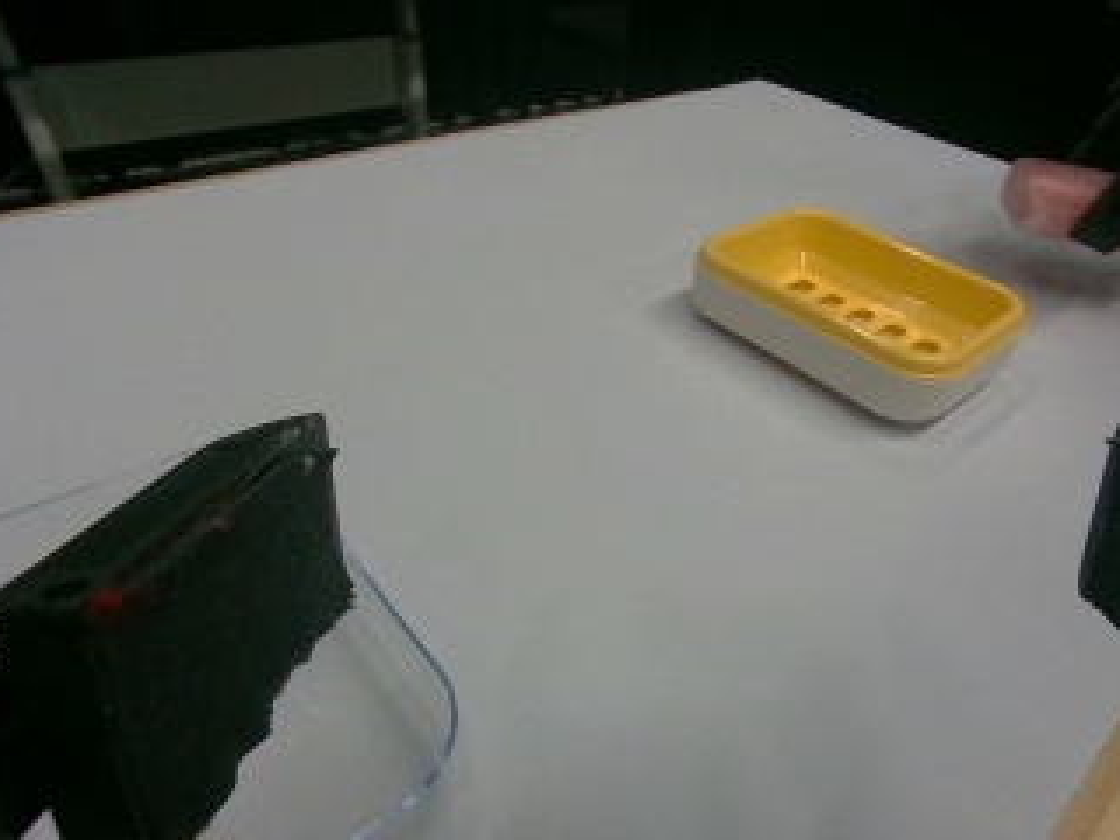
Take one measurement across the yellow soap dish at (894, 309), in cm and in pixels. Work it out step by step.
Real size ≈ 13.2 cm
Edge pixels: (705, 246), (993, 374)
Apparent size = sqrt((993 - 705)^2 + (374 - 246)^2) = 315 px
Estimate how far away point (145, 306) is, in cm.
33.1
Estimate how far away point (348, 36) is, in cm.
155.4
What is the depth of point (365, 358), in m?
0.312
